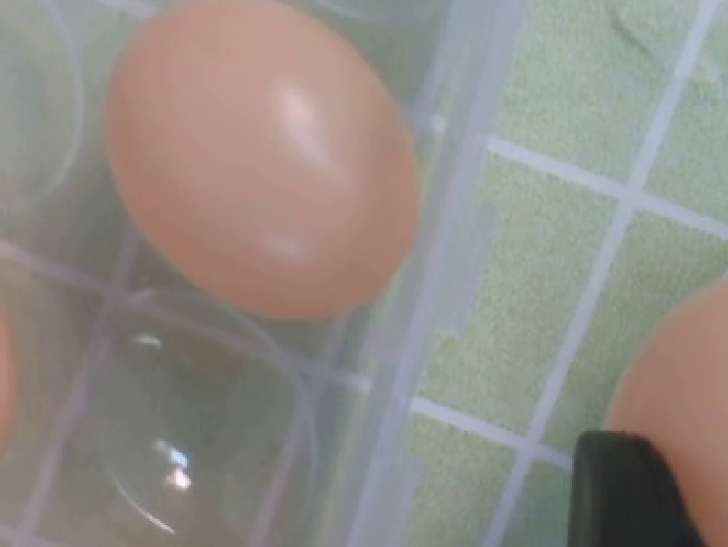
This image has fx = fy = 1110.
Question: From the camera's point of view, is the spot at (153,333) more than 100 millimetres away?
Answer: Yes

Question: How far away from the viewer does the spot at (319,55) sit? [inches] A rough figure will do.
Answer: It's roughly 6 inches from the lens.

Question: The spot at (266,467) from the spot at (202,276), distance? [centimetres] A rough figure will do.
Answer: Straight line: 5 centimetres.

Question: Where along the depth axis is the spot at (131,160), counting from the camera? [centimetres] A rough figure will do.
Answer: It's about 16 centimetres away.

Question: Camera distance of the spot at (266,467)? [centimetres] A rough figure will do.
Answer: Roughly 20 centimetres.

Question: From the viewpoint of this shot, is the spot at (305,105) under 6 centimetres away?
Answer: No

